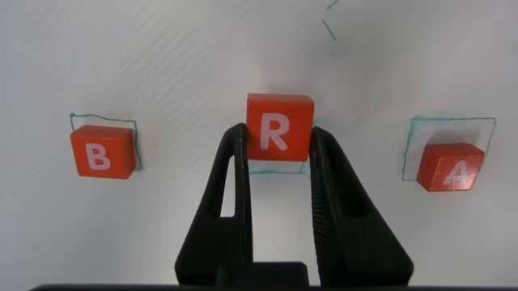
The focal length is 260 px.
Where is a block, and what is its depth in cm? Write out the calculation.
Position in the image: (279, 113)
Edge pixels: (247, 126), (310, 128)
Span in the image = sqrt((310 - 247)^2 + (128 - 126)^2) = 63 px
Real span: about 2.8 cm
Depth = focal length * real span / span in the image = 260 * 2.8 / 63 = 11.6 cm
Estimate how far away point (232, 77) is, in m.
0.153
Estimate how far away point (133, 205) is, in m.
0.189
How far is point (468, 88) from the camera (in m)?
0.160
